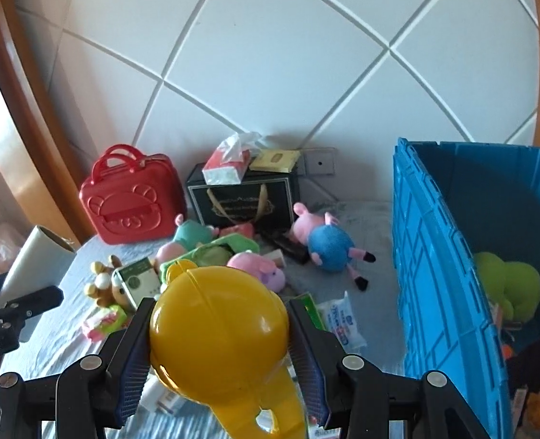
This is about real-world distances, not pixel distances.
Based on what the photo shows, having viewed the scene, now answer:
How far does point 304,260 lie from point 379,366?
305 mm

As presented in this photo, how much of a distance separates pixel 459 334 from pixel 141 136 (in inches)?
36.42

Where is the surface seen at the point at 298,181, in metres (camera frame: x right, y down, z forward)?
(0.081, -0.107, 0.838)

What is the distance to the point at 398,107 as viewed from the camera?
0.66 metres

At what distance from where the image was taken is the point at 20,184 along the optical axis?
86.3 centimetres

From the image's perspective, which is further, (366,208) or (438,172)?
(366,208)

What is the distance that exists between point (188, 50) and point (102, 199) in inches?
18.94

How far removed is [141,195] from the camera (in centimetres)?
74.9

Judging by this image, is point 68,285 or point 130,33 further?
point 68,285

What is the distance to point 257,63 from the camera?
2.158 ft

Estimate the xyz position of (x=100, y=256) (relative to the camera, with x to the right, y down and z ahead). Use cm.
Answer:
(-54.3, 11.9, 83.6)

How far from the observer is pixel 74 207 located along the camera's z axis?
945mm

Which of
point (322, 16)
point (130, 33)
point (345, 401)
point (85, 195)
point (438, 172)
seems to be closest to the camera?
point (345, 401)

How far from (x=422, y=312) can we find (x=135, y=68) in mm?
870

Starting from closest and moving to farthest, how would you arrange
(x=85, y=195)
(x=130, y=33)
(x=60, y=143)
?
(x=130, y=33) → (x=85, y=195) → (x=60, y=143)

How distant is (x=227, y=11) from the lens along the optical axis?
57.9 cm

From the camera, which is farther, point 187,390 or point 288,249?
point 288,249

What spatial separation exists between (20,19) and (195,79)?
74.1cm

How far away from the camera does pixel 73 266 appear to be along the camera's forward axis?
82.0cm

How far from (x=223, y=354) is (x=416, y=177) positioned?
393 millimetres

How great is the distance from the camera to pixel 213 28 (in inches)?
24.06

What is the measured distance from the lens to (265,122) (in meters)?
0.76

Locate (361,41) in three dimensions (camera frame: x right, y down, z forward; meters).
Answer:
(0.229, -0.408, 0.576)
